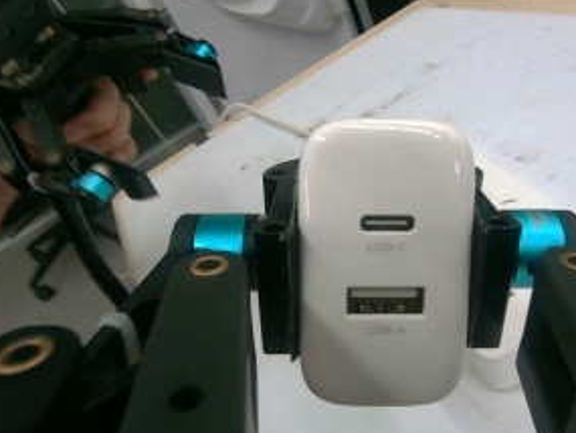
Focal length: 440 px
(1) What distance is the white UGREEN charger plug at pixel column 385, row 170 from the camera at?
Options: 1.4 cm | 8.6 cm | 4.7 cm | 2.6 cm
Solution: 8.6 cm
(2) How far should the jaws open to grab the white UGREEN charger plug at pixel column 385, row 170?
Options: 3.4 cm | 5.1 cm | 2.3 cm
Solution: 3.4 cm
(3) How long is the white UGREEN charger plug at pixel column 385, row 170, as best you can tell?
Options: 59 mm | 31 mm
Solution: 59 mm
